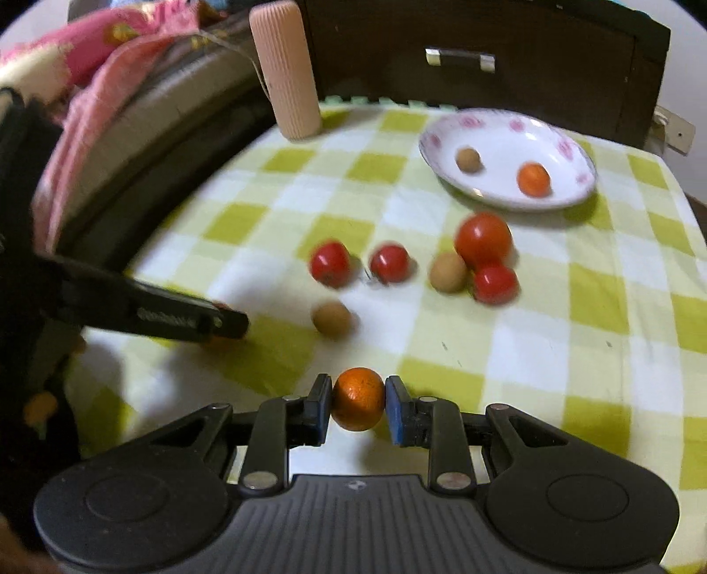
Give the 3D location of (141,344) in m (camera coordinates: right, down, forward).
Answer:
(-0.185, 0.032, 0.240)

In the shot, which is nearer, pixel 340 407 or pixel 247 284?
pixel 340 407

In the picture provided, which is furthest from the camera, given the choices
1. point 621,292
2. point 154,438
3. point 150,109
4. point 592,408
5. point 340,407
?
point 150,109

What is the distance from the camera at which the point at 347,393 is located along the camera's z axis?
0.442 feet

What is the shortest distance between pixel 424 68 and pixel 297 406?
1.528 ft

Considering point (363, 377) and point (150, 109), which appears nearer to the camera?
point (363, 377)

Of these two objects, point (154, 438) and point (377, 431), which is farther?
point (377, 431)

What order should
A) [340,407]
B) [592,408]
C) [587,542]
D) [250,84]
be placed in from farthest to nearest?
[250,84], [592,408], [340,407], [587,542]

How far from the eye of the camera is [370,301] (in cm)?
24.0

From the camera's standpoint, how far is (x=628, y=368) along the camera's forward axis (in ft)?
0.570

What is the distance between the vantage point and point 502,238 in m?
0.215

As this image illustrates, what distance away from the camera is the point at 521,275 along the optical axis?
233 mm

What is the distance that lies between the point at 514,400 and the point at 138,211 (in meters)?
0.406

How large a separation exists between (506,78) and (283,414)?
46.4 cm

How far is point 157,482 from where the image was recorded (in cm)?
4.9

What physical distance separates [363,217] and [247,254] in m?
0.111

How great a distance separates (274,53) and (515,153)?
0.963 feet

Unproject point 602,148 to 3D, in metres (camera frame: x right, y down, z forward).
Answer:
(0.325, -0.209, 0.304)

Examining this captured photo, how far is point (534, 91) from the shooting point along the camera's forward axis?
12.56 inches

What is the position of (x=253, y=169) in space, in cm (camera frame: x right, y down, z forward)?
(-12.5, -16.9, 36.5)

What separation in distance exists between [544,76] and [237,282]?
1.449ft

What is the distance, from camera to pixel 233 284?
0.871ft

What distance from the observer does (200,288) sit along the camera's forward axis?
0.267 meters
